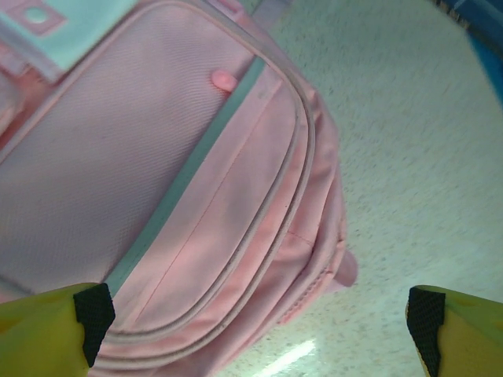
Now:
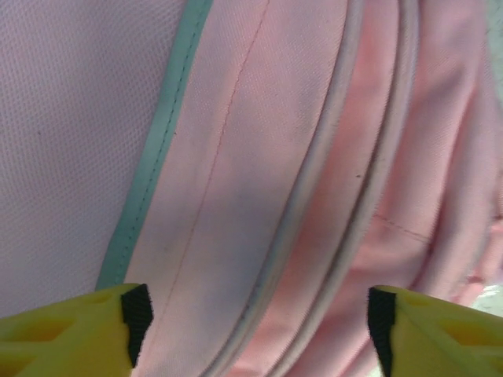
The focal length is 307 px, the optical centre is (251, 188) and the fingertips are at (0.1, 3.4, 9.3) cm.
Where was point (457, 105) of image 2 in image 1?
[329, 184]
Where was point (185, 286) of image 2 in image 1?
[189, 249]
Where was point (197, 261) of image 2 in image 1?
[203, 233]
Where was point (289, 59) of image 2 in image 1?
[270, 144]
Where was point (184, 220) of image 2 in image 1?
[200, 207]
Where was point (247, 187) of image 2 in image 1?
[238, 199]
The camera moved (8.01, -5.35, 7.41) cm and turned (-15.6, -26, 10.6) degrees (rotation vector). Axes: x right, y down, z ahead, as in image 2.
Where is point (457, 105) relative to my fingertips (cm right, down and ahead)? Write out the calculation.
Match in image 1: (329, 184)
Lens distortion: small
Corrected for the turn = (329, 184) rotated by (15.6, 26, -10.6) degrees = (509, 48)
Parallax in y = 48 - 105 = -57 px
Pixels from centre = 48 - 188 = -140 px
Depth = (focal length × move down - pixels from centre × move ahead) / parallax = (307 × (-5.35) - (-140) × 7.41) / (-57) = (-1642.45 - (-1037.4)) / (-57) = -605.05 / (-57) = 10.6 cm
Right of the camera ≈ 7.3 cm
Down from the camera ≈ -2.9 cm
Offset = (right, down, depth) - fingertips = (7.3, -2.9, 10.6) - (0.1, 3.4, 9.3) = (7.2, -6.3, 1.3) cm
Between the fingers? no
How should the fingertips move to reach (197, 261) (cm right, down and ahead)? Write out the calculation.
Match in image 1: (203, 233)
Lens distortion: small
Corrected for the turn = (203, 233) rotated by (15.6, 26, -10.6) degrees = (347, 143)
Parallax in x = 347 - 197 = 150 px
Pixels from centre = 347 - 251 = 96 px
Depth = (focal length × move right - pixels from centre × move ahead) / parallax = (307 × 8.01 - 96 × 7.41) / 150 = (2459.07 - 711.36) / 150 = 1747.71 / 150 = 11.7 cm
Right of the camera = (x - centre x) × depth / focal length = (197 - 251) × 11.7 / 307 = -2.1 cm
Down from the camera = (y - centre y) × depth / focal length = (261 - 188) × 11.7 / 307 = 2.8 cm
Offset = (right, down, depth) - fingertips = (-2.1, 2.8, 11.7) - (0.1, 3.4, 9.3) = (-2.2, -0.6, 2.4) cm
Between the fingers? no
